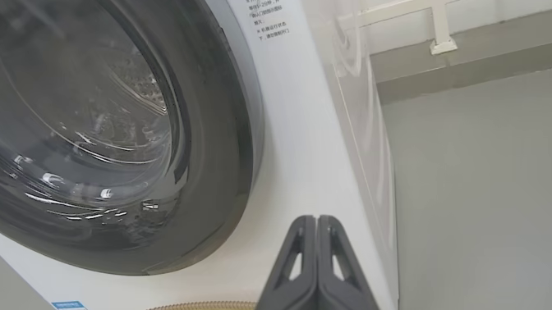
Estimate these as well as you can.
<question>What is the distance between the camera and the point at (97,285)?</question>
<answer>65.9 cm</answer>
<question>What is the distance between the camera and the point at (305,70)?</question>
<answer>38.9 cm</answer>
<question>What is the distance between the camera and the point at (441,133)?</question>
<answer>99.8 cm</answer>
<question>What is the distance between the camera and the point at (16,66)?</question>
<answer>51.9 cm</answer>
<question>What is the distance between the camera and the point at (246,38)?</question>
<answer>38.6 cm</answer>
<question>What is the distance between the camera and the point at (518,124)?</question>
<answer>91.7 cm</answer>
